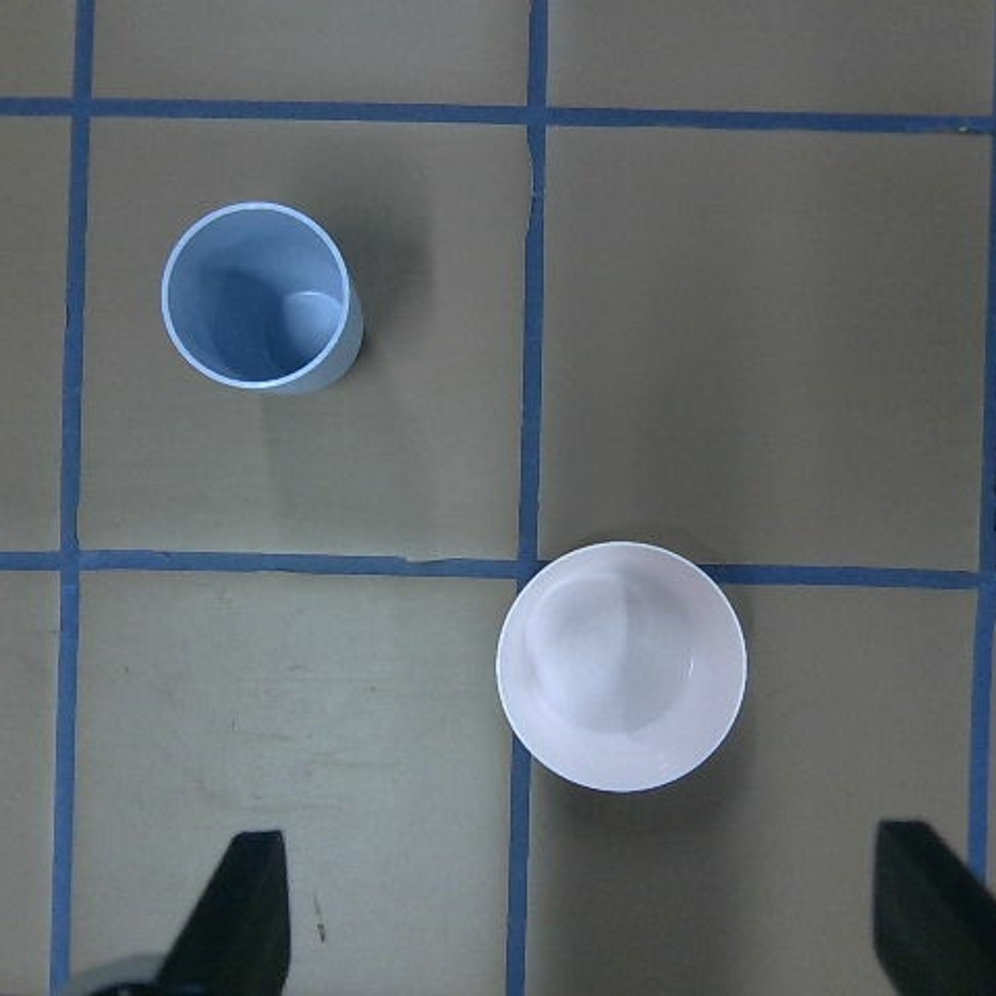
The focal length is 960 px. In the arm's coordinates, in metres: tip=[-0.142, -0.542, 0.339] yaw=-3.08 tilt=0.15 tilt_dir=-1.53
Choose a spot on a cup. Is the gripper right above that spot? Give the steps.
Cup: pixel (260, 306)
Going straight down, the gripper lands at: (529, 639)
Error right in the image: about -0.135 m
Error up in the image: about 0.175 m
Image right, in the arm's axes = (cos(yaw), sin(yaw)) = (cos(-3.08), sin(-3.08)) = (-0.998, -0.062)
Image up, in the arm's axes = (-sin(yaw), cos(yaw)) = (0.062, -0.998)
Move = error right * image right + error up * image up = -0.135 * (-0.998, -0.062) + 0.175 * (0.062, -0.998) = (0.146, -0.166) m
New position = tip + move = (-0.142, -0.542) + (0.146, -0.166) = (0.004, -0.708) m
Distance to move = sqrt(0.146^2 + (-0.166)^2) = 0.221 m
Lined up (within 0.02 m)? 0.221 >= 0.02, so no
